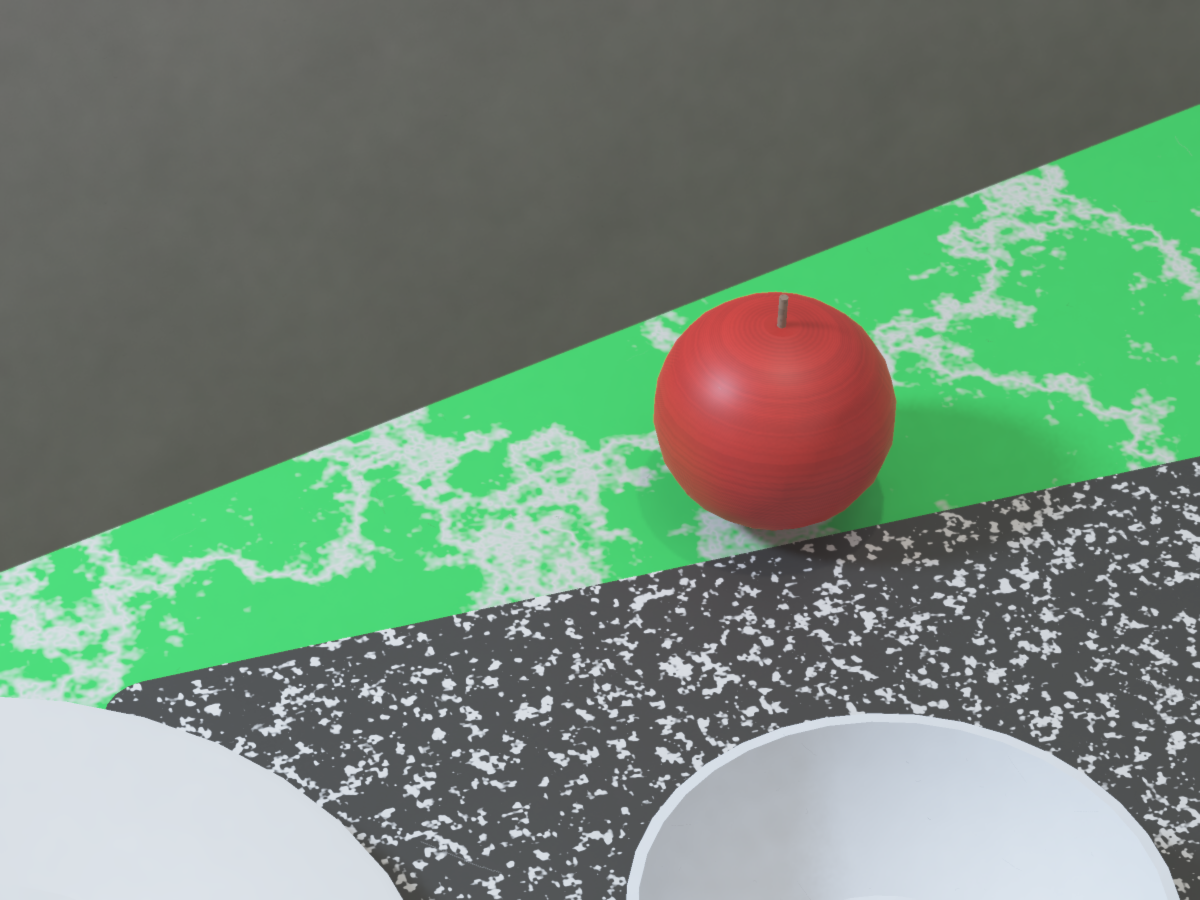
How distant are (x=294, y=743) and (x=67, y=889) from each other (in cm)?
8.0

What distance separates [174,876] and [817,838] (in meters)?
0.165

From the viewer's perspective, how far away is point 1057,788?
0.995 m

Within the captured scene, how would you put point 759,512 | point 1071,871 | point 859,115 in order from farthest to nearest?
point 859,115, point 759,512, point 1071,871

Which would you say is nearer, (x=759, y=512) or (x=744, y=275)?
(x=759, y=512)

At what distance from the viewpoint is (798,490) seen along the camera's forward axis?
1081 millimetres

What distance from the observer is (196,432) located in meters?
1.618

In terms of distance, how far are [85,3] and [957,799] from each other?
585mm

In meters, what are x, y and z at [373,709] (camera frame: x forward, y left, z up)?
(1.057, 0.061, -0.070)

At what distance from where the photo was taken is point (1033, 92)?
1793 millimetres

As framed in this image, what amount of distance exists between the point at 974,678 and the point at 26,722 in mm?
258

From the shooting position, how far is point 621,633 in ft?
3.550

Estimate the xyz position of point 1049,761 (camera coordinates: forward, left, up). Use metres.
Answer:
(0.996, -0.115, -0.079)

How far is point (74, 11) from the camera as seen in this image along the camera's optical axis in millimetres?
1449

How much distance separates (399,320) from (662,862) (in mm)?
698

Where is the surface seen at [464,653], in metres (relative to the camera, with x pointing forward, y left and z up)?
(1.074, 0.037, -0.056)

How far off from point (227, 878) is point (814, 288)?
0.306m

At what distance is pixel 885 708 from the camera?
1.063 metres

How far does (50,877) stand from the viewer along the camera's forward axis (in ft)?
3.284

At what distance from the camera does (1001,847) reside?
3.290 ft

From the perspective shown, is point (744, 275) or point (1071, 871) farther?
point (744, 275)

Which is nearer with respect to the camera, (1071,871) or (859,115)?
(1071,871)

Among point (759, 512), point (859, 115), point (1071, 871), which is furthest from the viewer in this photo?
point (859, 115)
